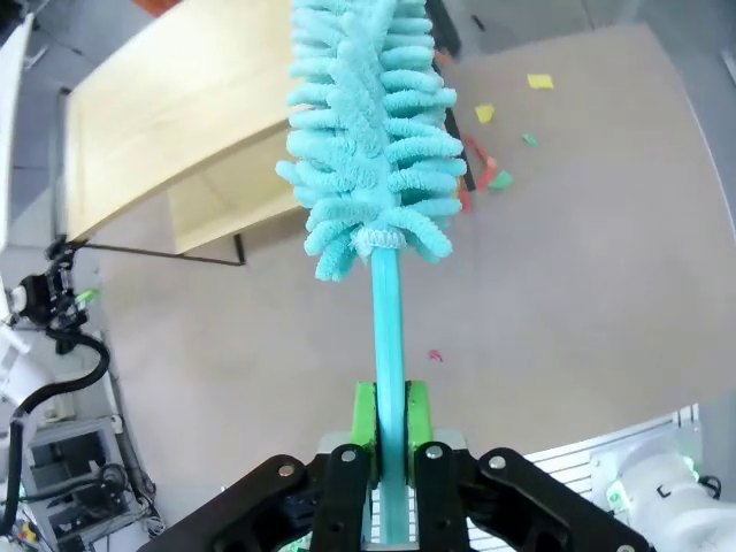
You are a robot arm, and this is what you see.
What's the distance to the teal duster seen at (368, 138) from the camera position (m)?
about 0.132 m
What is the distance between the camera and the point at (288, 513) (m)?
about 0.095 m
Could you estimate how far the point at (56, 29) is from the camera (m)?
about 2.522 m
What's the camera's distance to the point at (392, 151) (m)?
about 0.133 m
Of the two, the point at (132, 406) and the point at (470, 268), which one is farther back?
the point at (132, 406)
